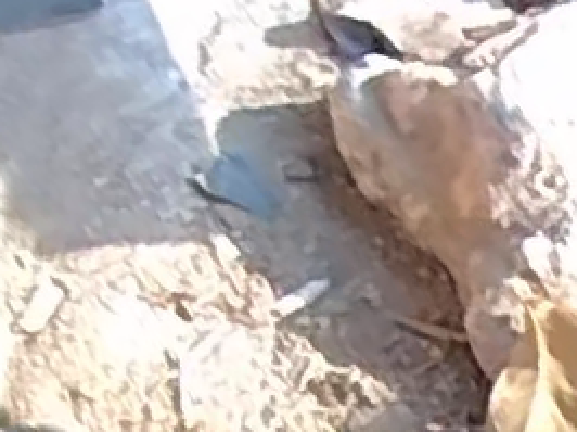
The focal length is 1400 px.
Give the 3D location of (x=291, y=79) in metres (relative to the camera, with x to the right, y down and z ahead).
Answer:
(0.002, -0.063, 0.648)

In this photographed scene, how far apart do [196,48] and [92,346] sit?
168mm

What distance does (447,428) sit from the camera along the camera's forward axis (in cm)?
51.9

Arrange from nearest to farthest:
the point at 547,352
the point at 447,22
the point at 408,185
1. the point at 547,352
2. the point at 408,185
3. the point at 447,22

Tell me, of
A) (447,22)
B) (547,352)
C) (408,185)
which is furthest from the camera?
(447,22)

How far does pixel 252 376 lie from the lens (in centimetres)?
55.1

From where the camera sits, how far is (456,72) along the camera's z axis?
58.8cm

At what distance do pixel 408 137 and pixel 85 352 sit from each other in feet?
0.511

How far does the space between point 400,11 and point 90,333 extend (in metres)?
0.212

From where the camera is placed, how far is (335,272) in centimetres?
57.6

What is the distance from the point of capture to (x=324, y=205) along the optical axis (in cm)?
59.4

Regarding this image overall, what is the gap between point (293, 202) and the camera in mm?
600

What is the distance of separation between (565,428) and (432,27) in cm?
22.3

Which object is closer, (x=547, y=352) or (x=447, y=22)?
(x=547, y=352)

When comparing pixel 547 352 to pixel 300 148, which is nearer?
pixel 547 352

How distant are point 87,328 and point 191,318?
4.1 cm

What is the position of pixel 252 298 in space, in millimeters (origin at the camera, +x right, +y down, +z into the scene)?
(-15, 34, 573)

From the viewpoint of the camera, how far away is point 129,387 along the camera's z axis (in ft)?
1.785

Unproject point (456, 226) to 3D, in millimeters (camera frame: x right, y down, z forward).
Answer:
(66, 4, 549)

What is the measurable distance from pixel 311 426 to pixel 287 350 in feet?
0.120

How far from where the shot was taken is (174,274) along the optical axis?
0.578 m

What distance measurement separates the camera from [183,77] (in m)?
0.647
